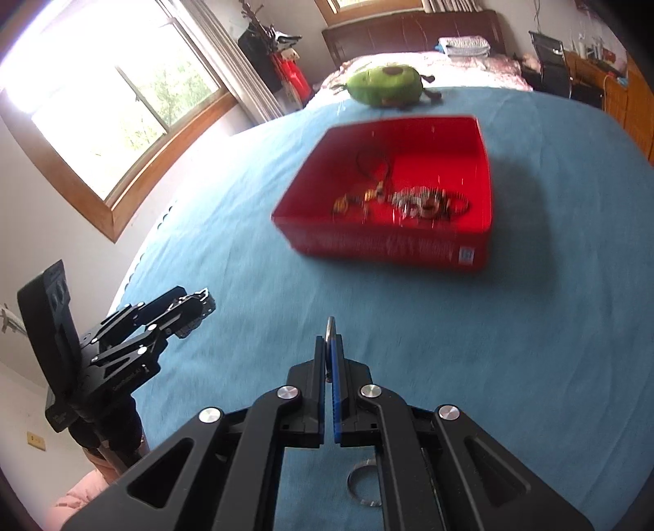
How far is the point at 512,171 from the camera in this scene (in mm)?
265

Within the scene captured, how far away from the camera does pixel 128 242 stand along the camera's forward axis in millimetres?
1122

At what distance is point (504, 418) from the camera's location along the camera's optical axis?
152mm

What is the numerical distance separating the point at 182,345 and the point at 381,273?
1.067 ft

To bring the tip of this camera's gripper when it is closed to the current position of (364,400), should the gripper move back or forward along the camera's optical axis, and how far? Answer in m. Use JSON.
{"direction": "back", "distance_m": 0.055}

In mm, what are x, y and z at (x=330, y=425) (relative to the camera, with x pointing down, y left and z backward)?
(139, -3, -211)

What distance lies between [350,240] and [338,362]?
0.189 meters

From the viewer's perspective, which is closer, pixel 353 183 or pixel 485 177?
pixel 485 177

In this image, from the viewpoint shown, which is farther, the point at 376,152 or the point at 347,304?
the point at 376,152

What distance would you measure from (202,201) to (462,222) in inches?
24.21

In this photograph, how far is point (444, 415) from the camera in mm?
64

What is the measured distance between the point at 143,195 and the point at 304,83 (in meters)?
1.727

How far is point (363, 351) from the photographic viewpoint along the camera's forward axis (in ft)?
0.789

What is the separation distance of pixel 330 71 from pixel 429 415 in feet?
9.797

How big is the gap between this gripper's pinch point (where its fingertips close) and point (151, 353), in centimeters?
12.1

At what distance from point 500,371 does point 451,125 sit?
1.096 ft

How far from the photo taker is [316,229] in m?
0.275

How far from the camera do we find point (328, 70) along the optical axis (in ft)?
6.600

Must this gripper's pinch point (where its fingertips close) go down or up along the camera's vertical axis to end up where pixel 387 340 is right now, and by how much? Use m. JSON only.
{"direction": "down", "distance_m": 0.024}

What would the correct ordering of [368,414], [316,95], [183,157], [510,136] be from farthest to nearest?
1. [316,95]
2. [183,157]
3. [510,136]
4. [368,414]

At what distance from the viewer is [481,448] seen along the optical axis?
0.049 metres

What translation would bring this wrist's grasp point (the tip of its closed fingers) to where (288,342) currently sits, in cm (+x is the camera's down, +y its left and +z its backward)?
(3.6, 4.4, -15.0)

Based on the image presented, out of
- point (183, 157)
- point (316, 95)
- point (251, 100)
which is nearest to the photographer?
point (183, 157)

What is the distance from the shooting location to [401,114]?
0.444 meters

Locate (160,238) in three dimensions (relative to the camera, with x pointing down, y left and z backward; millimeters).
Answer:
(-116, 481, -608)

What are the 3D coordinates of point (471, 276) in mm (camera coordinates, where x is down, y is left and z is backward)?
(-3, -150, -230)

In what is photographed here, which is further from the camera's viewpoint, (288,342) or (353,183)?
(353,183)
